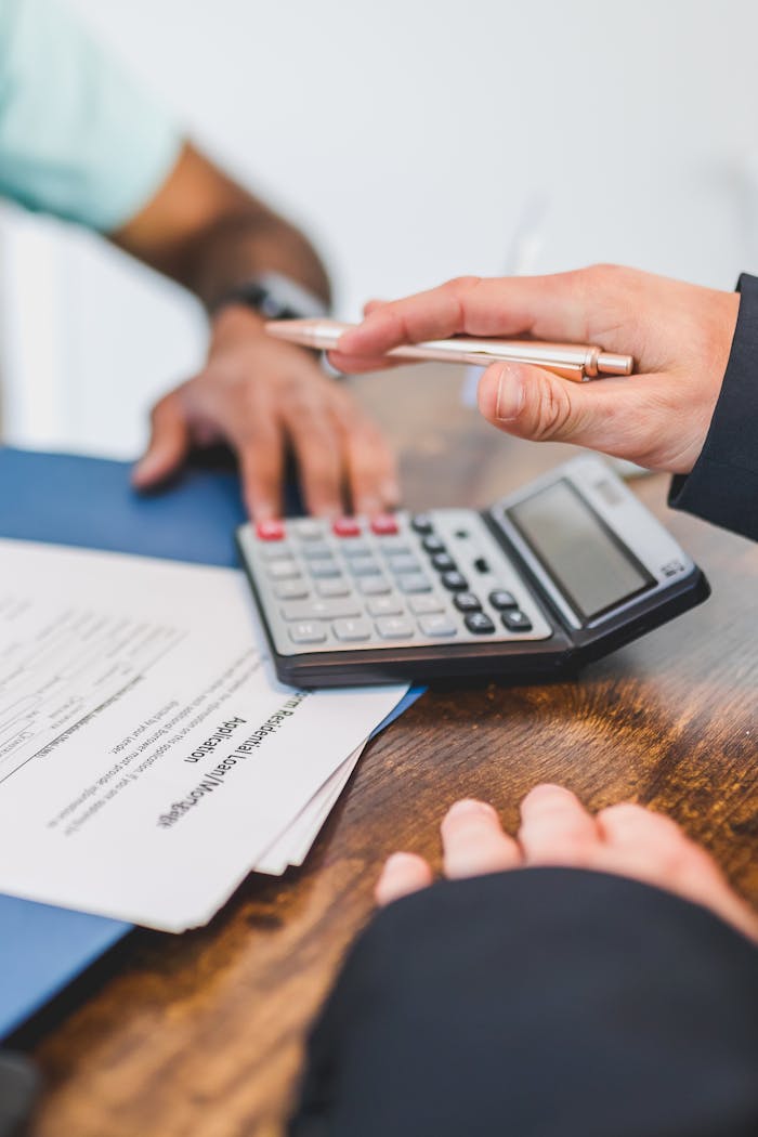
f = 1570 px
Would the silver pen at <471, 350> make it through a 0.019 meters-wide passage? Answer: Yes
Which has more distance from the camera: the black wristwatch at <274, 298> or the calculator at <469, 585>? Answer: black wristwatch
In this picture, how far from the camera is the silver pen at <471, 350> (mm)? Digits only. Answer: 580
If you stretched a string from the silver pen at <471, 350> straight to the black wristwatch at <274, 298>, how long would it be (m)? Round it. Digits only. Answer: 0.29
